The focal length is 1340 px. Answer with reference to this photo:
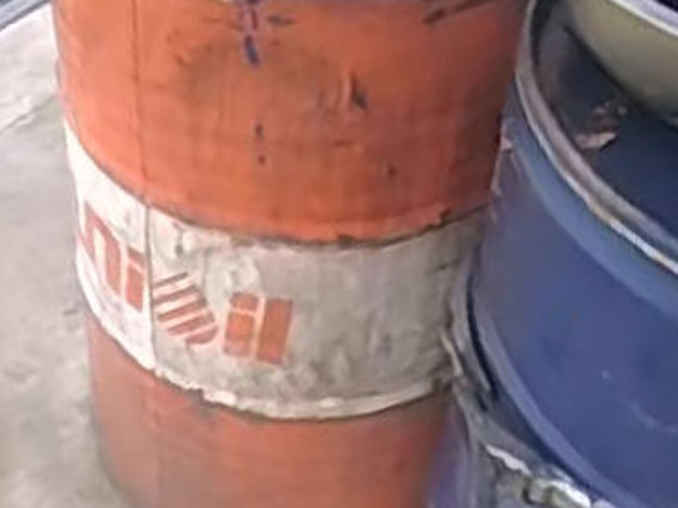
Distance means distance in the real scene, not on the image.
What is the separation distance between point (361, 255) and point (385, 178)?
10.5 cm

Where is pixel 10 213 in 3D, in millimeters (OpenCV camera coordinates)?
(-509, -62, 2043)

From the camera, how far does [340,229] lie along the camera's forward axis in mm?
1279

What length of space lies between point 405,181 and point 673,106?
0.35 metres

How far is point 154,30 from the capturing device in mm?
1168

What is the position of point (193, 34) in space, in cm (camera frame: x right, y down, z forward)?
(-12.7, -19.2, 115.4)

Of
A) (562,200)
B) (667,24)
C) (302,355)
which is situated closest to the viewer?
(667,24)

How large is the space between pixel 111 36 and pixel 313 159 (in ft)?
0.71

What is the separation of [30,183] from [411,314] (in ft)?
2.94

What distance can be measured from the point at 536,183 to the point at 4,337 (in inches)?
43.79

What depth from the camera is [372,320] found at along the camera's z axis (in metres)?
1.40

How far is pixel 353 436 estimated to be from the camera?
5.067 feet

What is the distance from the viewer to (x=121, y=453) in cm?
169.4

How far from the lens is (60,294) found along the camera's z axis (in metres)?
1.94

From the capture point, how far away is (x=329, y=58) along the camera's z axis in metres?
1.15

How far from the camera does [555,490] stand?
1.07 metres

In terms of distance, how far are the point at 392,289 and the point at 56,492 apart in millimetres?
603

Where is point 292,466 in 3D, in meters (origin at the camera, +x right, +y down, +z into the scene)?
(-0.055, 0.247, 1.591)

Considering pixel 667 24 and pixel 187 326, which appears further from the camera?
pixel 187 326

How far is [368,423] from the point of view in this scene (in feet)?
5.00

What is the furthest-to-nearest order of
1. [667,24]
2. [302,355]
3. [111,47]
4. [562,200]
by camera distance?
[302,355]
[111,47]
[562,200]
[667,24]

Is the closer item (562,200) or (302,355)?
(562,200)
